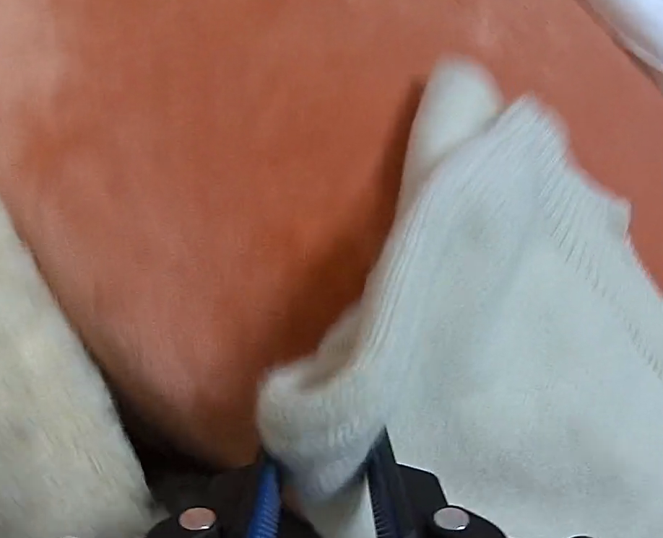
How far is the cream knitted sweater at x=529, y=327 away from the orange plush bed cover at x=196, y=125?
A: 0.17 m B: 0.10 m C: 0.06 m
=> A
So how far away from us is the spot at pixel x=212, y=415 in this picture?
A: 0.55 m B: 0.07 m C: 0.27 m D: 0.14 m
=> D
Along the viewing direction, how far away is the cream knitted sweater at x=529, y=327?
A: 0.27 m B: 0.18 m
=> B
is the camera less than 0.08 m away from the spot at pixel x=88, y=196
A: No B: Yes
=> A
